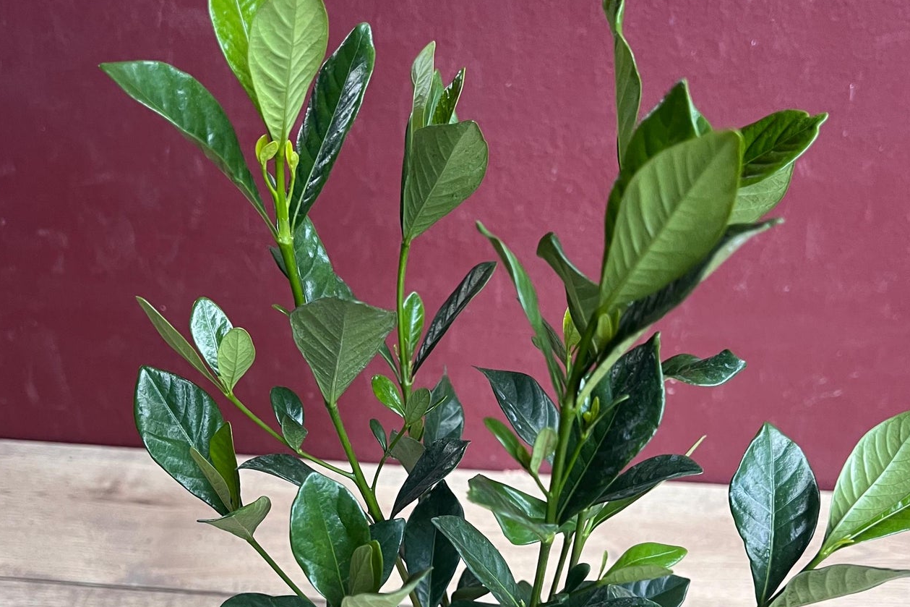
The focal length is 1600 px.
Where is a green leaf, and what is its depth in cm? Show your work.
Location: (331, 117)
Opposite edges: (290, 224), (366, 22)
Size in the image = √((366 - 290)² + (224 - 22)²) = 216 px
Physical size ≈ 7.7 cm
Depth = focal length · physical size / size in the image = 1600 · 7.7 / 216 = 57.0 cm
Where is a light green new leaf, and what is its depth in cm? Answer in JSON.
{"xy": [621, 68], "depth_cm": 50.8}
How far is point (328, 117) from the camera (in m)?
0.572
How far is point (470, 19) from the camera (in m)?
0.977
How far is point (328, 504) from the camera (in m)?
0.582
